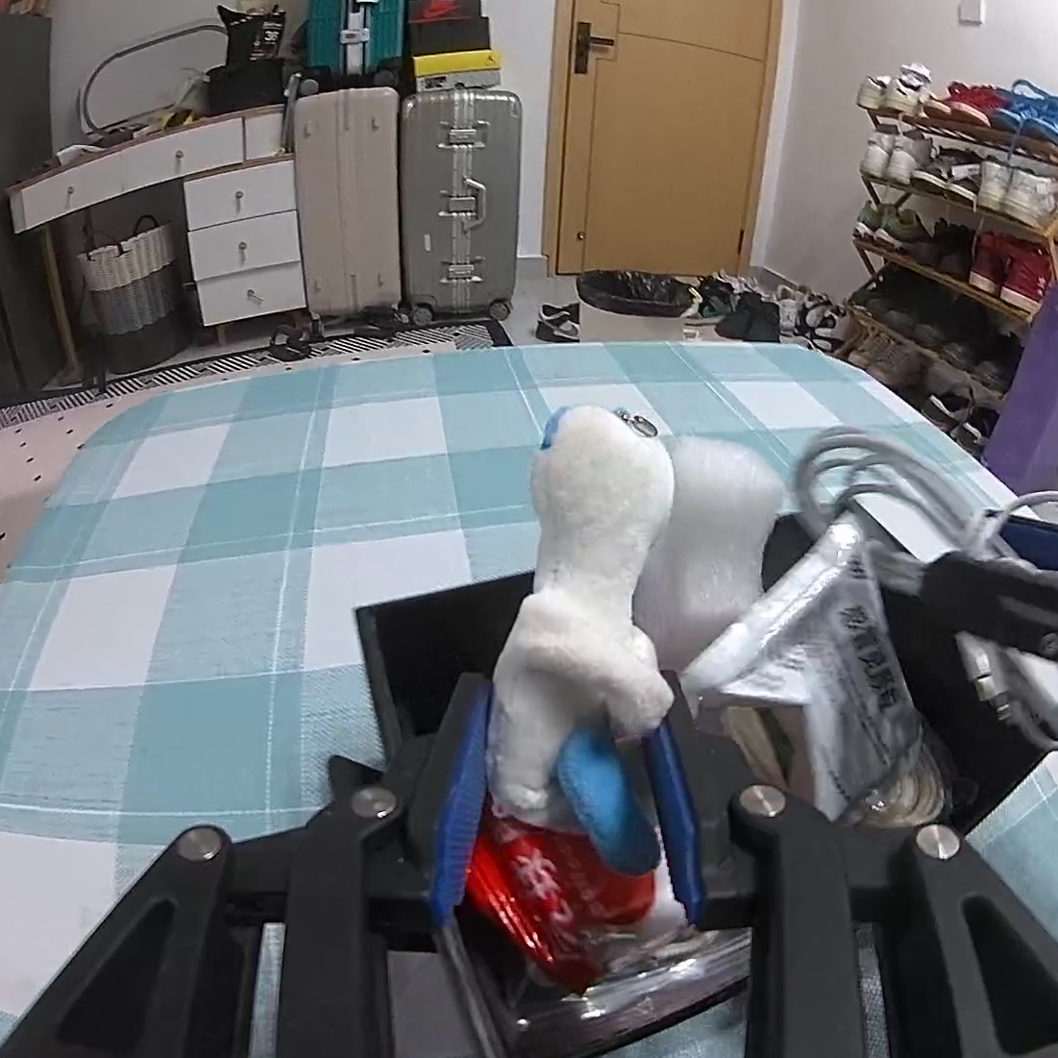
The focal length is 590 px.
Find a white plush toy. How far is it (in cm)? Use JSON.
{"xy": [576, 663], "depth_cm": 10.5}
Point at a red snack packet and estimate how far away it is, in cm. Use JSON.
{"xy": [544, 884], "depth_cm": 10.1}
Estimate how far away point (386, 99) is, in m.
1.217
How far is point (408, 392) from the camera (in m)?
0.401
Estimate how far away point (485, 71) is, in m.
1.310
